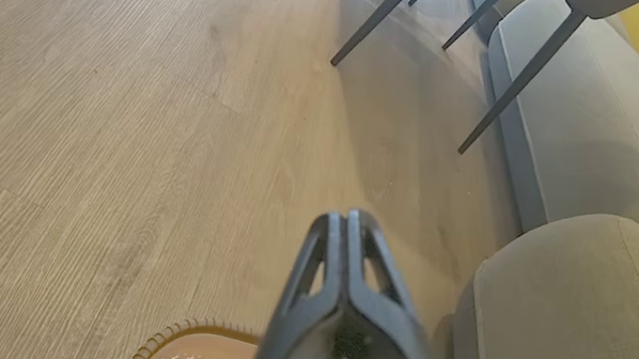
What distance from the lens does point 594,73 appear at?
1.204m

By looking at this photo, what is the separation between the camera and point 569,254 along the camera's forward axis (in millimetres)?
662

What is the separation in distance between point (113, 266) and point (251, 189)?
23.9 centimetres

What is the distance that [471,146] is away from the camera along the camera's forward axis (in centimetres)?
129.1

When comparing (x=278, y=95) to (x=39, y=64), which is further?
(x=278, y=95)

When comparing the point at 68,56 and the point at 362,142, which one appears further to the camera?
the point at 362,142

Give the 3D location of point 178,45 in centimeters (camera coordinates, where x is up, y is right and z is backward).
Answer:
(22.1, -22.9, -86.4)

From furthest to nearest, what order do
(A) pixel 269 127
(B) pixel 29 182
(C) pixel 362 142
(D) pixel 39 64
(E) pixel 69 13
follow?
1. (C) pixel 362 142
2. (A) pixel 269 127
3. (E) pixel 69 13
4. (D) pixel 39 64
5. (B) pixel 29 182

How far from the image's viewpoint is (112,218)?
0.625m

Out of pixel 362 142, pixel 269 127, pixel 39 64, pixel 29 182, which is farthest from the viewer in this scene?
pixel 362 142

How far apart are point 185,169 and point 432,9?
4.092 feet

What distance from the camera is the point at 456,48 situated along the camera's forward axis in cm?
162.0

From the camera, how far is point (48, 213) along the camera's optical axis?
58.3cm

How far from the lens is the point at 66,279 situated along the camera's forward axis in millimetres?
555

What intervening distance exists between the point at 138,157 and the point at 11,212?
0.557ft

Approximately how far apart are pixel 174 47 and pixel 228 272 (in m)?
0.397

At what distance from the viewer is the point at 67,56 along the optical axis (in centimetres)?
71.8

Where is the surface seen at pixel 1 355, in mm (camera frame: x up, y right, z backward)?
(-154, -279, -479)

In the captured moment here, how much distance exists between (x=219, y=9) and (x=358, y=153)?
1.236 ft

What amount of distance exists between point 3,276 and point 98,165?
0.583 feet

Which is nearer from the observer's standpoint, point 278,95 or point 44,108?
point 44,108

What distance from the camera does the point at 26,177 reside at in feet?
1.942

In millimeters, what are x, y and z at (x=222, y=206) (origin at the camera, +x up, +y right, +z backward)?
(-36, -132, -728)
